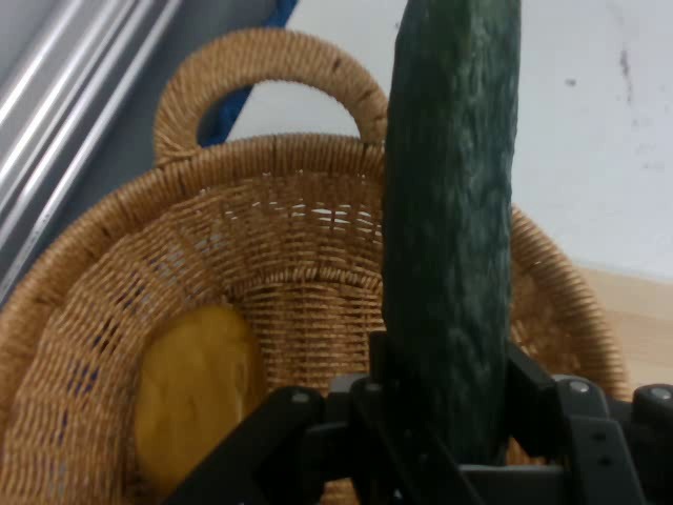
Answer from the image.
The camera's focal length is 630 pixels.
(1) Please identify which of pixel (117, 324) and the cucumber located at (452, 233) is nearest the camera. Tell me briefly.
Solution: The cucumber located at (452, 233), by the look of it.
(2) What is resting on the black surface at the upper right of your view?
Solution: The surface at the upper right is white, not black.
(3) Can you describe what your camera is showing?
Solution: A black gripper is holding a long dark green cucumber over a tan woven basket with a rounded yellow-orange item inside.
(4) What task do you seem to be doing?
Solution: Moving a cucumber into or out of a basket
